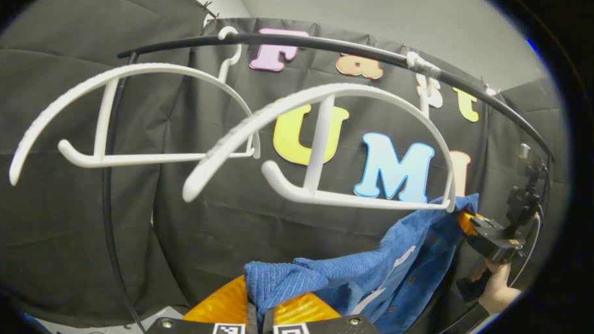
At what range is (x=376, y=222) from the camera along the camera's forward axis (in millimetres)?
796

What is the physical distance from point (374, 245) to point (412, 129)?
60.0cm

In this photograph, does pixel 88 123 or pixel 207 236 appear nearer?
pixel 88 123

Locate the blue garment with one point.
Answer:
(383, 274)

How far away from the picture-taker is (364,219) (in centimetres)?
80.2

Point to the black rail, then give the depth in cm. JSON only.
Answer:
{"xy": [339, 48], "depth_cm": 20.7}

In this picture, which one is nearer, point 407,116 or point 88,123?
point 88,123

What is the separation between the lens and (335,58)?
0.939 meters

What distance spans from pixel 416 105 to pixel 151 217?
58.52 inches

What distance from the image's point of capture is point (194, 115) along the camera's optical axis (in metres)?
0.911

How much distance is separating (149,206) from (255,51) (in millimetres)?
1087

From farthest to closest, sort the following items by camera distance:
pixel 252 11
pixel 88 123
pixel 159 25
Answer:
pixel 252 11 → pixel 159 25 → pixel 88 123

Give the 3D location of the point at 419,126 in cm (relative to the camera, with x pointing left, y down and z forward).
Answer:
(-57.9, -20.7, 82.5)

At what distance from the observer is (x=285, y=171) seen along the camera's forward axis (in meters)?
0.916

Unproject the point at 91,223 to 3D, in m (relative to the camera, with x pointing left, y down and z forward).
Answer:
(0.802, 0.267, 0.481)

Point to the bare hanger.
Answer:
(125, 118)

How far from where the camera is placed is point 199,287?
2.858 ft

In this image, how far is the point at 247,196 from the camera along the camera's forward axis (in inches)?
33.77

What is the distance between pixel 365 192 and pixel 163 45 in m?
0.893

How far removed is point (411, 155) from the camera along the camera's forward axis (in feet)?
2.678
